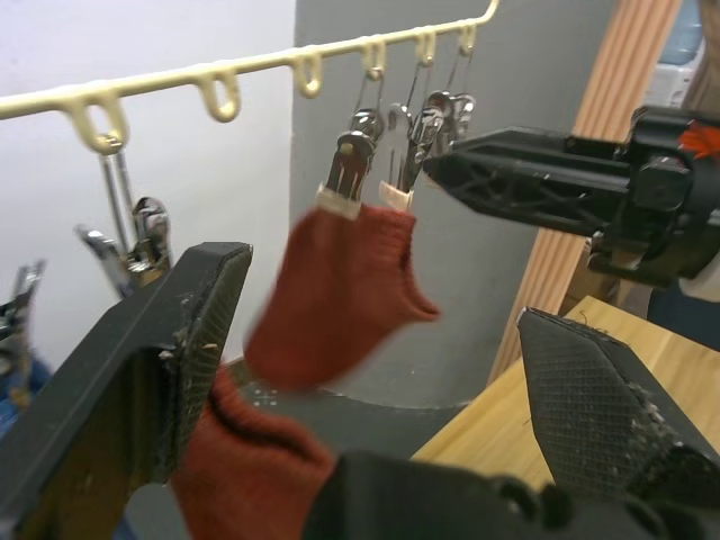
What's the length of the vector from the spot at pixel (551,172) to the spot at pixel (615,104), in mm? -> 497 millimeters
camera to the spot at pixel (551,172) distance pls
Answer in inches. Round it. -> 6 inches
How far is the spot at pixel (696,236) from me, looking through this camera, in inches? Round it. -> 5 inches
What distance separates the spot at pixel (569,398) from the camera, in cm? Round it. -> 8 centimeters
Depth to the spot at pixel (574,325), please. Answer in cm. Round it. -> 9 centimeters
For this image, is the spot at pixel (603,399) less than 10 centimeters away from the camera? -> Yes
